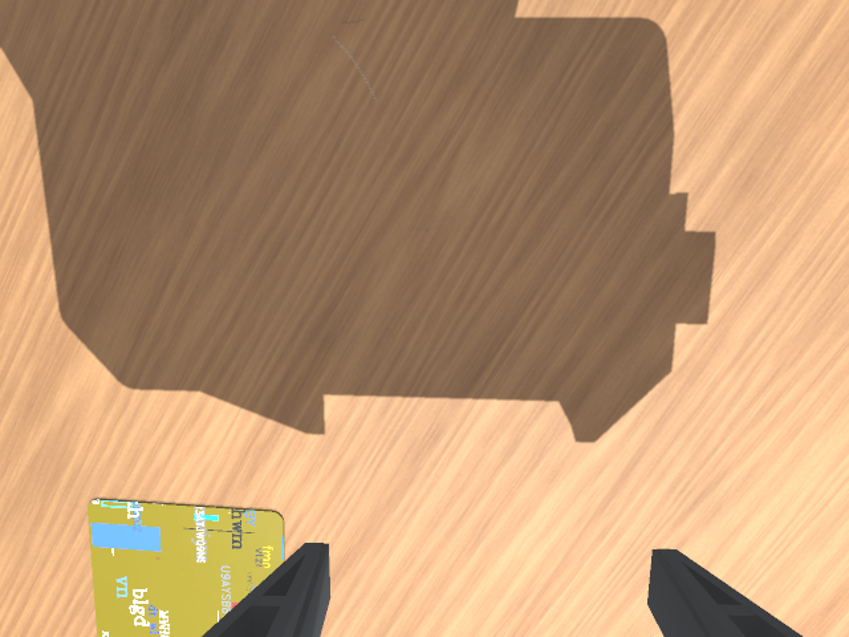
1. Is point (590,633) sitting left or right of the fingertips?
right
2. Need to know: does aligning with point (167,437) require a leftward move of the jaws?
yes
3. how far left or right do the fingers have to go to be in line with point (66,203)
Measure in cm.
left: 10.1cm
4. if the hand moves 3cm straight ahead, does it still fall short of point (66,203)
yes
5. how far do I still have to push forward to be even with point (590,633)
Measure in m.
~0.041m
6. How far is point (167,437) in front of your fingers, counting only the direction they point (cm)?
~4.4cm
